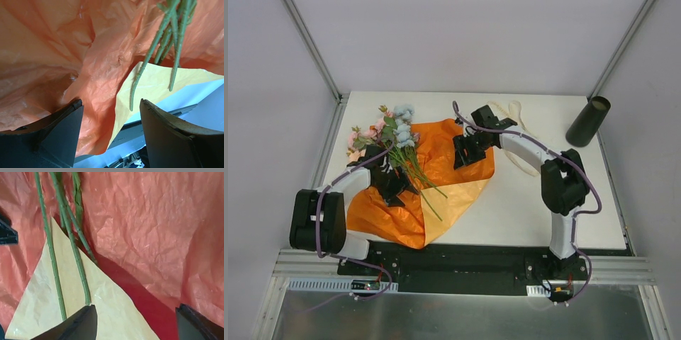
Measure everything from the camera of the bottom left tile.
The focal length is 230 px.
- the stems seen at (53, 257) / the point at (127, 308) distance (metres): 0.121
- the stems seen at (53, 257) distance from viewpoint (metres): 0.300
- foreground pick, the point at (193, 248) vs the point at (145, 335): point at (193, 248)
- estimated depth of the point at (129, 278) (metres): 0.249
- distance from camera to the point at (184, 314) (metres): 0.124
